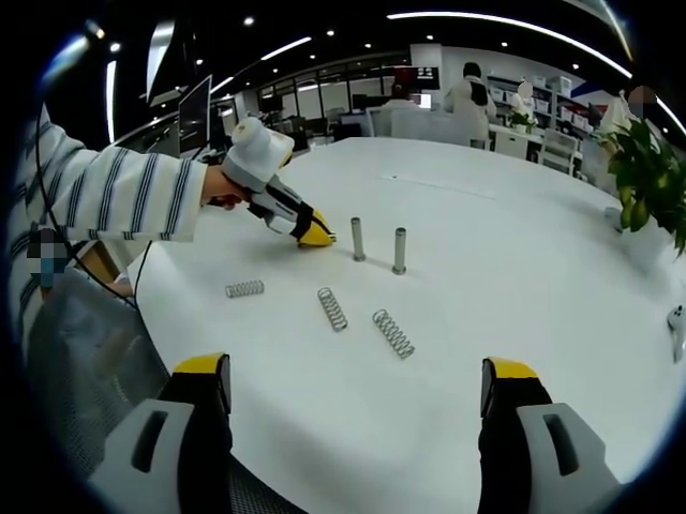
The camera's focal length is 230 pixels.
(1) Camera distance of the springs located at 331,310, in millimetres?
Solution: 235 millimetres
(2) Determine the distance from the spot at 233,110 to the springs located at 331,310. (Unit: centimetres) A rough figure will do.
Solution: 629 centimetres
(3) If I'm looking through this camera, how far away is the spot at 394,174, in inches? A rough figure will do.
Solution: 22 inches
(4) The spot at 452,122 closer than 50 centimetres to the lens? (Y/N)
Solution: N
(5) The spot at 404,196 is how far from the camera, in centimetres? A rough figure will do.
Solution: 44 centimetres
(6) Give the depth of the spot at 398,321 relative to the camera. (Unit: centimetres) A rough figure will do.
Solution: 22 centimetres
